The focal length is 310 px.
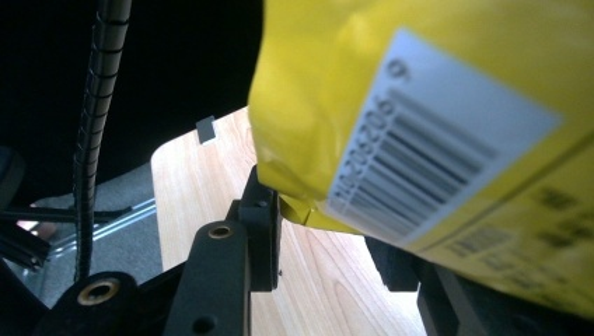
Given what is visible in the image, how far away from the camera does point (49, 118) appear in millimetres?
941

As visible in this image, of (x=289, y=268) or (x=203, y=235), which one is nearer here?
(x=203, y=235)

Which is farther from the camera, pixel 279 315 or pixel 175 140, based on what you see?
pixel 175 140

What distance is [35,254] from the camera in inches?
44.27

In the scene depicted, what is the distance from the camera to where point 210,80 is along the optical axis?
1.003 m

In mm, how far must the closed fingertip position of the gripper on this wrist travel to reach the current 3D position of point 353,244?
141

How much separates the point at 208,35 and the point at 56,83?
0.452m

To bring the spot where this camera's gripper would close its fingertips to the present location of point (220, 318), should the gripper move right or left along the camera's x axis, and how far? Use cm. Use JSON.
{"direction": "left", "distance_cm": 2.1}

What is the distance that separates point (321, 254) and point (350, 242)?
0.081 ft

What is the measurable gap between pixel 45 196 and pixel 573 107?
1.538 meters

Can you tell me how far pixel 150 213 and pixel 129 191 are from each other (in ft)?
0.611

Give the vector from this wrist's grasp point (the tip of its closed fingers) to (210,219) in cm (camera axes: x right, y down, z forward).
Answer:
(-9.0, 4.2, 17.5)

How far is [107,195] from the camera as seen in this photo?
4.288 ft

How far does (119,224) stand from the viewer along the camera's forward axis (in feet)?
3.914

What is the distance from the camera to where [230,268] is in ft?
0.198

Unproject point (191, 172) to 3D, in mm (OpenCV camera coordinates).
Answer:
(-117, 6, 339)

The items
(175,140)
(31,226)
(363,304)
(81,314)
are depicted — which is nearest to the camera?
(81,314)

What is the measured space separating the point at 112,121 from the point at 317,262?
105.9cm

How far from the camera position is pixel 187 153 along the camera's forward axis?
36.4 centimetres

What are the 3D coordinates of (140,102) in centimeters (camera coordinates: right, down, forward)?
(-51.8, -21.6, 100.9)

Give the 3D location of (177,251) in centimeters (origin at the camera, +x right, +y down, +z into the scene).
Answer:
(-10.7, 7.5, 27.3)

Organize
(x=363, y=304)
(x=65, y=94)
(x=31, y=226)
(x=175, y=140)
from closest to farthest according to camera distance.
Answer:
(x=363, y=304), (x=175, y=140), (x=65, y=94), (x=31, y=226)

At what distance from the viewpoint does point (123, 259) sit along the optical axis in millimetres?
1079

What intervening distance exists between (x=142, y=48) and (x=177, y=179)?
72.7 centimetres

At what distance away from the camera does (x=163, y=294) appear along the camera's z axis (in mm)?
64

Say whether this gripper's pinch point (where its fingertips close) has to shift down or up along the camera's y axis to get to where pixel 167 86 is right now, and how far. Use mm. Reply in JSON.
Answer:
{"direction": "up", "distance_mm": 271}
